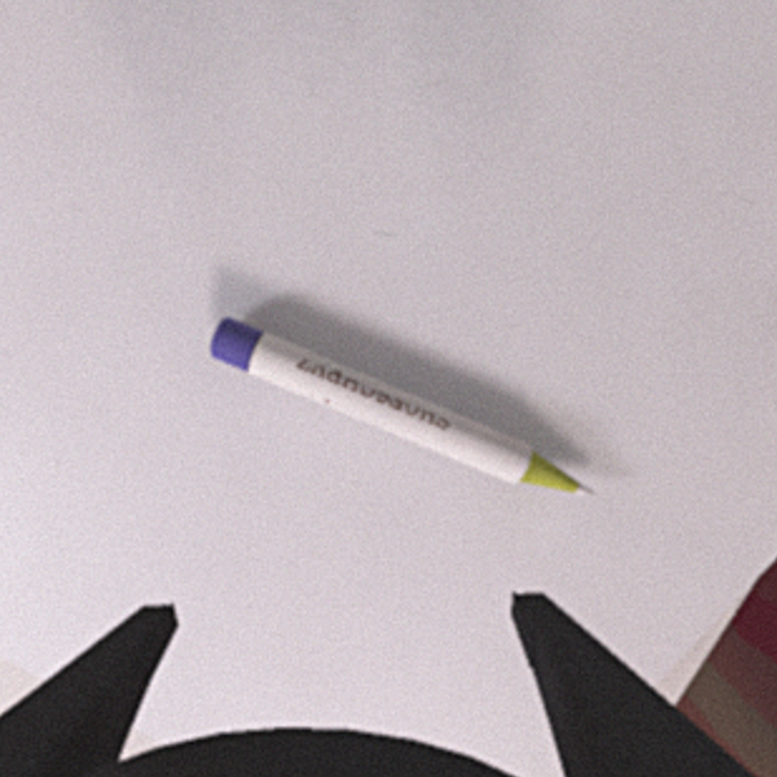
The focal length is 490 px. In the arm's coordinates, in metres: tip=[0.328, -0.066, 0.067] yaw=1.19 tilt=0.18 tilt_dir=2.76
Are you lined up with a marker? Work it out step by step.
Marker: pixel (385, 406)
Where the gripper would land: (357, 491)
Error right in the picture ~ 0.012 m
Error up in the picture ~ 0.036 m
Picture right, in the arm's axes = (cos(yaw), sin(yaw)) = (cos(1.19), sin(1.19)) = (0.372, 0.928)
Picture up, in the arm's axes = (-sin(yaw), cos(yaw)) = (-0.928, 0.372)
Move = error right * picture right + error up * picture up = 0.012 * (0.372, 0.928) + 0.036 * (-0.928, 0.372) = (-0.029, 0.025) m
Target = tip + move = (0.328, -0.066) + (-0.029, 0.025) = (0.299, -0.041) m
Distance to move = sqrt((-0.029)**2 + 0.025**2) = 0.038 m
Lined up (within 0.02 m)? 0.038 >= 0.02, so no
